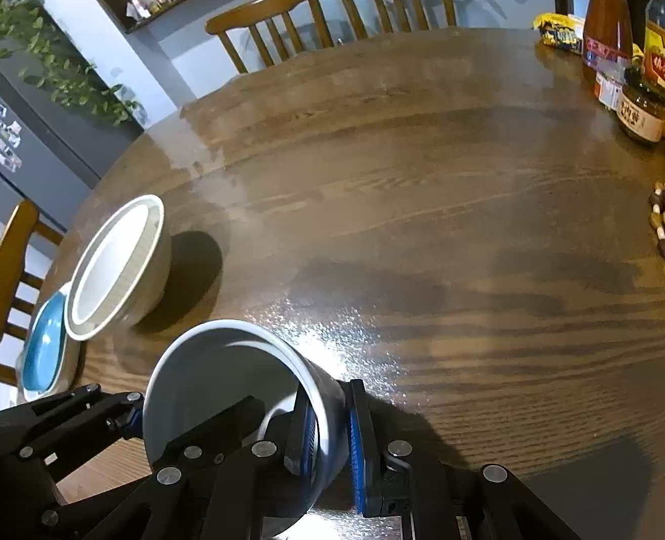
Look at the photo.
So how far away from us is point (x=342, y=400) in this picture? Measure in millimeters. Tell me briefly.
Point (x=342, y=400) is at a depth of 109mm.
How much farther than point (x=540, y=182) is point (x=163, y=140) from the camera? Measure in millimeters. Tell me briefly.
The range offset of point (x=163, y=140) beyond point (x=540, y=182) is 275mm.
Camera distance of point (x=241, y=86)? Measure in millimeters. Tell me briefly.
Point (x=241, y=86) sits 472mm from the camera.
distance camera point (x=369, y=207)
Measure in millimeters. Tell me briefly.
The range from the camera to point (x=369, y=207) is 219mm.
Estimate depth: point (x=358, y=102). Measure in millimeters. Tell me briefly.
From the lens, point (x=358, y=102) is about 308mm away.
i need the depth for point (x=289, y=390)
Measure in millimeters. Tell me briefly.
Seen from the camera, point (x=289, y=390) lies at a depth of 140mm.
